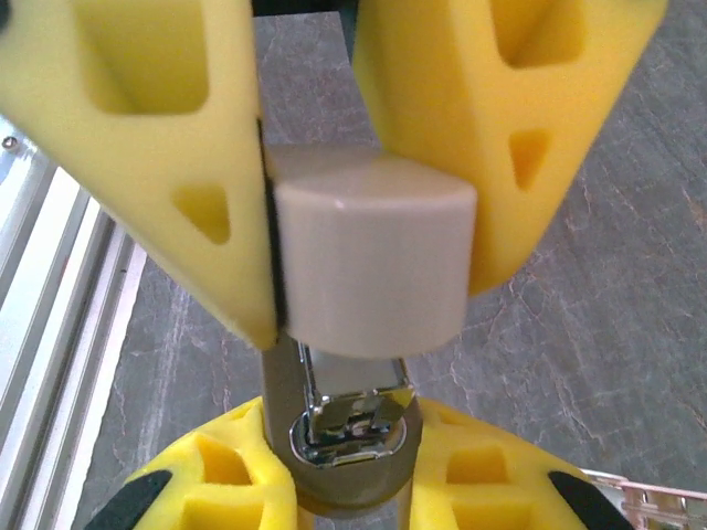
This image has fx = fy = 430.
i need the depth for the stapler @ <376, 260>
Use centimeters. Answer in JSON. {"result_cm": 4.1}
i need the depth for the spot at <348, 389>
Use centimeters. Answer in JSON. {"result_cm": 6.8}
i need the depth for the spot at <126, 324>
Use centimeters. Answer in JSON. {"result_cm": 26.2}
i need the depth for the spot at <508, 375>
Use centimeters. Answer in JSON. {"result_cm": 26.2}
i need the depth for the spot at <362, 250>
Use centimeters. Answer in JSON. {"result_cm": 4.1}
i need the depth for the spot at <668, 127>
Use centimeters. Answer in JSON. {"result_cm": 35.4}
